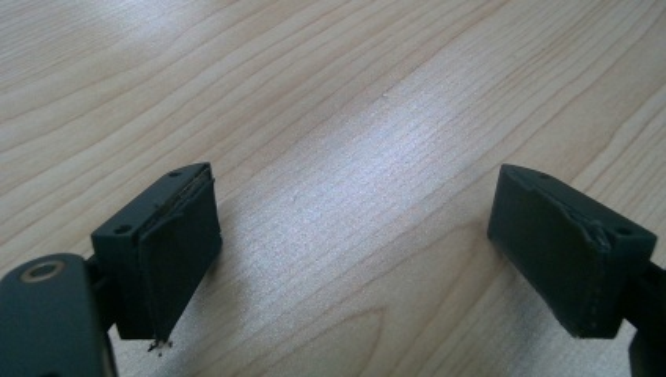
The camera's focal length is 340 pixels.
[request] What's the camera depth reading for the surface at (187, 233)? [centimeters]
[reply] I'd estimate 7.5 cm.
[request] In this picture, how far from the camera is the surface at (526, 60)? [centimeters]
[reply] 13.5 cm, roughly.
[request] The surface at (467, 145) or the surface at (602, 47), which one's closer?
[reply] The surface at (467, 145), it seems.
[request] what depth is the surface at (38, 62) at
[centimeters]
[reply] The depth is 12.8 cm.
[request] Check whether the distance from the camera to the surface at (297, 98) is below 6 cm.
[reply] no
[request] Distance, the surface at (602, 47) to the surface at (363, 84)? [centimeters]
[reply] It's about 10.1 cm.
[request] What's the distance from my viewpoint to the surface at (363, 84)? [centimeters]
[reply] Its depth is about 12.8 cm.
